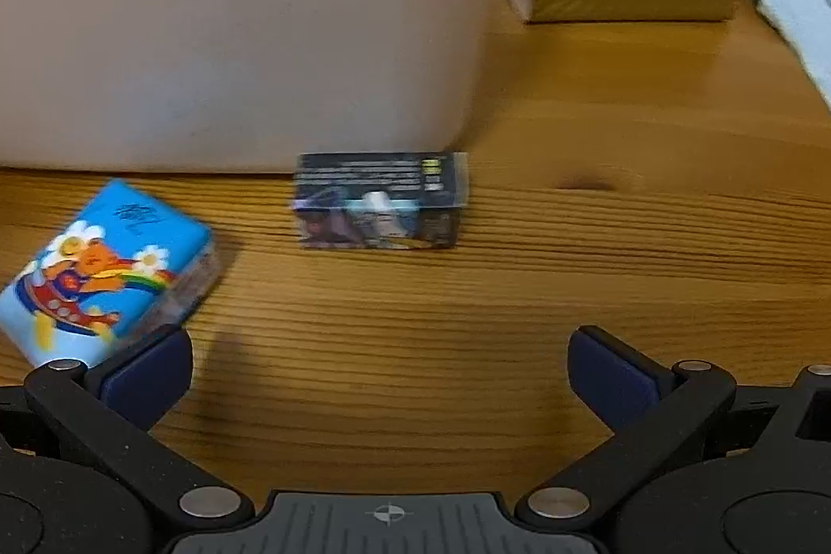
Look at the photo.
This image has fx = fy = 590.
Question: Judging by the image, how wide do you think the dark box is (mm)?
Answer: 29

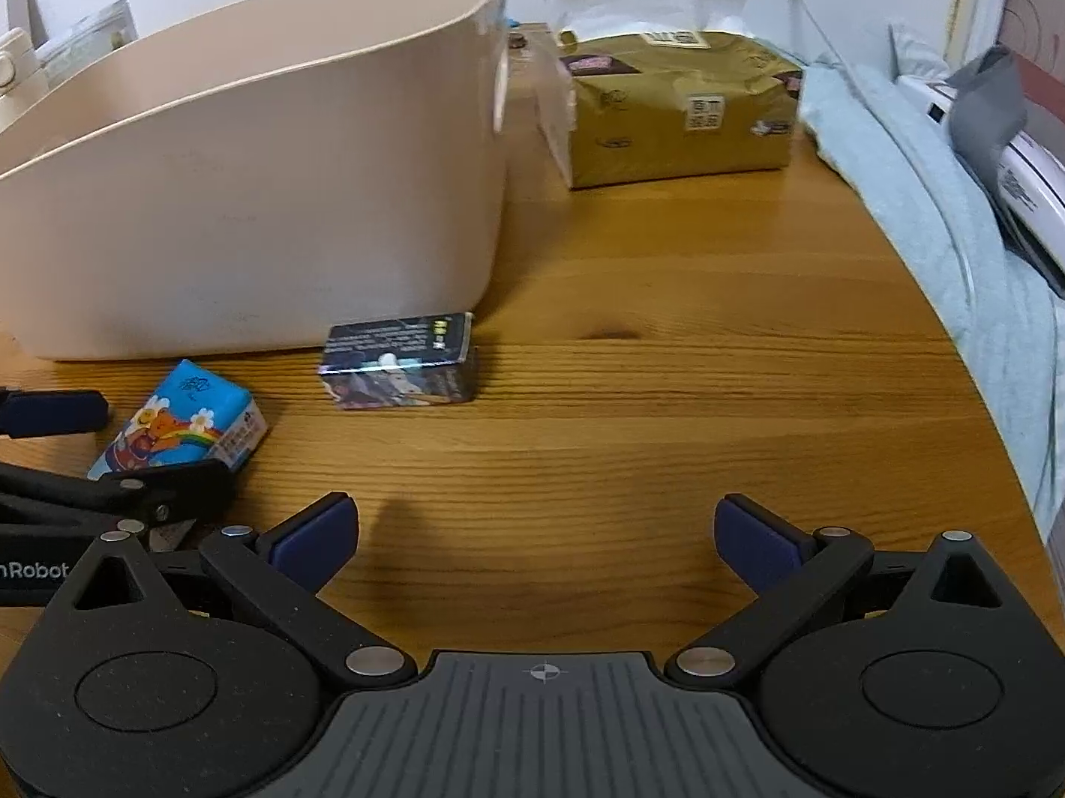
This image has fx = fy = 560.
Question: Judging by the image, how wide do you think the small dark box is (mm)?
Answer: 29

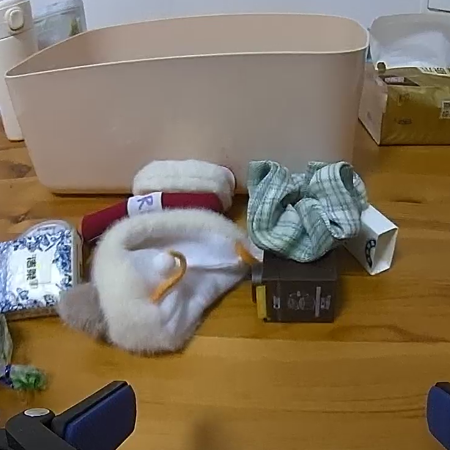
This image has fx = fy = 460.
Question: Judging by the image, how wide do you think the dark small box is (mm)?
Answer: 44

